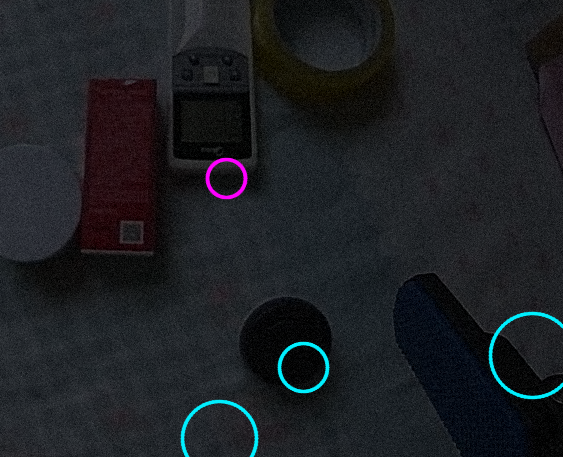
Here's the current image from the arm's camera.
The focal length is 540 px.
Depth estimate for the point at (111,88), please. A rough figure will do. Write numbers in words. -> Two hundred ninety-five millimetres
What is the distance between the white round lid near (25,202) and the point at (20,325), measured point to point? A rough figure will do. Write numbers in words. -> Eighty-seven millimetres
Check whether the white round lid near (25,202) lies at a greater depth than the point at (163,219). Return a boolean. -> False
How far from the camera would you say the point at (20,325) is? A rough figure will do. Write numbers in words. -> Three hundred eleven millimetres
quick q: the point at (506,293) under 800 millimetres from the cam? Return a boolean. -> True
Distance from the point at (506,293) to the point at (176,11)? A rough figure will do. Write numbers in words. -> Three hundred sixteen millimetres
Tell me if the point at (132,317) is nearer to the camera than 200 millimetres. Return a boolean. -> False
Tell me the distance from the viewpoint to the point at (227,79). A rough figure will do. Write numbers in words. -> Three hundred thirty-three millimetres
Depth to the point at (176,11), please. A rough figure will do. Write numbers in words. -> Three hundred twenty-six millimetres
